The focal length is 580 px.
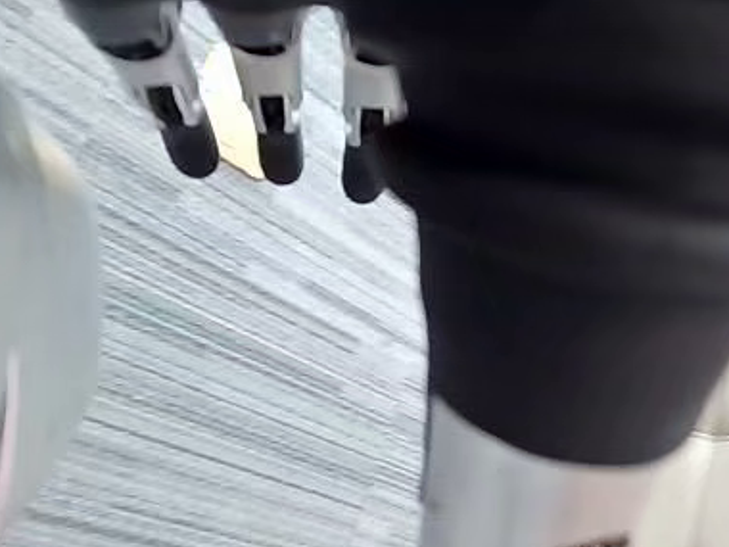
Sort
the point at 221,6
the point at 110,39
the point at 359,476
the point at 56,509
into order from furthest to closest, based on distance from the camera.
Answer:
the point at 359,476 > the point at 56,509 > the point at 110,39 > the point at 221,6

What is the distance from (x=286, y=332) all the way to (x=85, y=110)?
0.303 m

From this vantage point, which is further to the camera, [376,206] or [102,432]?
[376,206]

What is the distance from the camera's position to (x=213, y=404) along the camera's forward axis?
23.96 inches

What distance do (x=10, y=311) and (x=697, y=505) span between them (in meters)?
0.877

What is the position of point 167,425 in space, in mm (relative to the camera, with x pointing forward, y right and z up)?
(578, -200, -154)

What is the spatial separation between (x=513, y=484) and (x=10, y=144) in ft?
0.399

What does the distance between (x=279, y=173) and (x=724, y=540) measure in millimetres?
795

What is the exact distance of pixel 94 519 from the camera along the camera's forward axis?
1.754 feet

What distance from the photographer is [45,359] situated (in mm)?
137

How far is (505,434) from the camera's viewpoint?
0.062 metres

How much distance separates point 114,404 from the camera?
1.815 ft

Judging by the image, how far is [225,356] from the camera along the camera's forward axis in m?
0.619

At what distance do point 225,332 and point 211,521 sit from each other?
199mm

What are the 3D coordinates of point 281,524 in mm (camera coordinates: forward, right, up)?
(643, -95, -286)

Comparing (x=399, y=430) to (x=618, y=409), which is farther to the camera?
(x=399, y=430)

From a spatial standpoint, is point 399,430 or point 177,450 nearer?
point 177,450

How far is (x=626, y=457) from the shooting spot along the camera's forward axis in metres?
0.063

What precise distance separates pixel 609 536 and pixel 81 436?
56.6cm

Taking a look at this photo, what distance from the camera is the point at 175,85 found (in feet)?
0.471

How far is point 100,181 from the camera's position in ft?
1.841

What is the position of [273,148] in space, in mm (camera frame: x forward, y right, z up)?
(194, -30, 41)

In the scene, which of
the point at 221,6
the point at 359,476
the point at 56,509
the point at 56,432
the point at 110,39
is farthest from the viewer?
the point at 359,476
